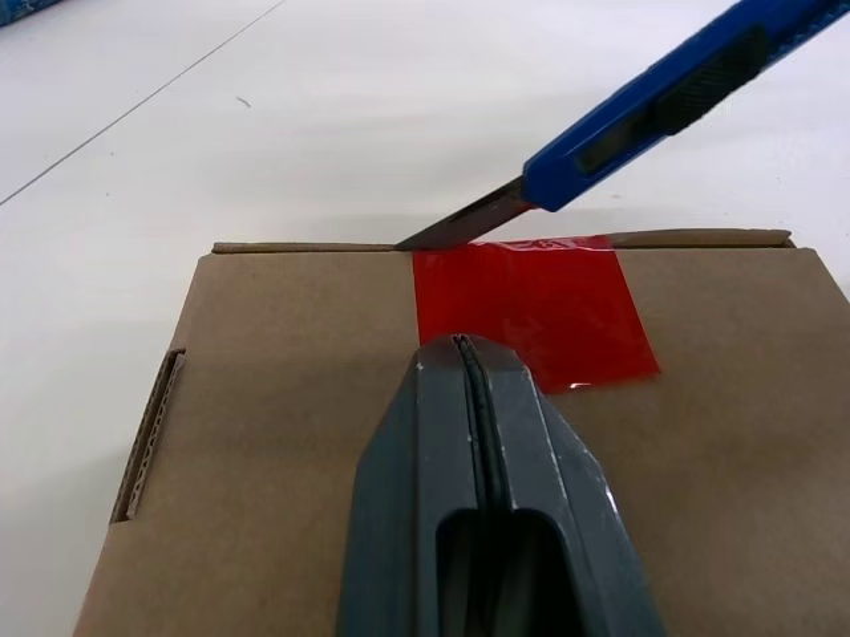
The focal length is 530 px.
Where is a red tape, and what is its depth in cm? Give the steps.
Position in the image: (531, 305)
Edges: (418, 323), (634, 310)
Size in the image = √((634 - 418)² + (323 - 310)²) = 216 px
Real size ≈ 4.9 cm
Depth = focal length · real size / size in the image = 530 · 4.9 / 216 = 12.0 cm
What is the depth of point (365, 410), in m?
0.098
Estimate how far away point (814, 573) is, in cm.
8.2
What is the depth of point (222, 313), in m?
0.113
